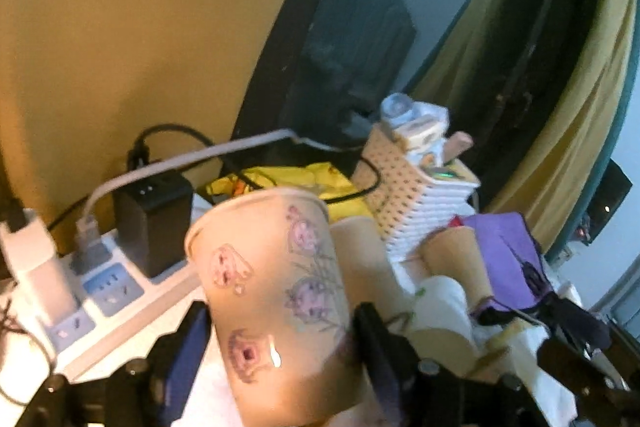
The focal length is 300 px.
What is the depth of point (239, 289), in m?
0.103
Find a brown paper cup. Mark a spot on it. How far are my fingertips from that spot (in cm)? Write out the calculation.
Where the fingertips would meet: pixel (279, 313), depth ≈ 13.1 cm
Brown paper cup: pixel (261, 252), depth ≈ 10.5 cm
Forward = object depth - fingertip depth = 10.5 - 13.1 = -2.6 cm
Right of the fingertips ≈ -0.6 cm
Down from the fingertips ≈ -2.9 cm
Distance = sqrt(forward^2 + right^2 + down^2) = sqrt((-2.6)^2 + (-0.6)^2 + (-2.9)^2) = 3.9 cm
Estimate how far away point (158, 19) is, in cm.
11.5
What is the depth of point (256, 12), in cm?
14.5
